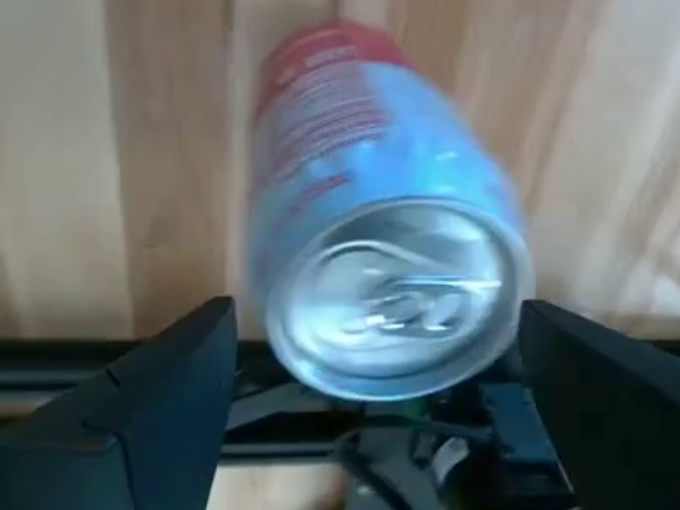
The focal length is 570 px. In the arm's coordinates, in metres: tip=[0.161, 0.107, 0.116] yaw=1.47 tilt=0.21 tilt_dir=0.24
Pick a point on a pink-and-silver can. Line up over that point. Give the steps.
Pink-and-silver can: at (380, 215)
Spot straight below the gripper: (382, 277)
Offset right in the image: about -0.002 m
Offset up in the image: about 0.015 m
Image right, in the arm's axes = (cos(yaw), sin(yaw)) = (cos(1.47), sin(1.47)) = (0.101, 0.995)
Image up, in the arm's axes = (-sin(yaw), cos(yaw)) = (-0.995, 0.101)
Move = offset right * image right + offset up * image up = -0.002 * (0.101, 0.995) + 0.015 * (-0.995, 0.101) = (-0.015, 0.000) m
New position = tip + move = (0.161, 0.107) + (-0.015, 0.000) = (0.146, 0.107) m
Length of the move = sqrt((-0.015)^2 + 0.000^2) = 0.015 m
Lined up already (within 0.02 m)? 0.015 < 0.02, so yes
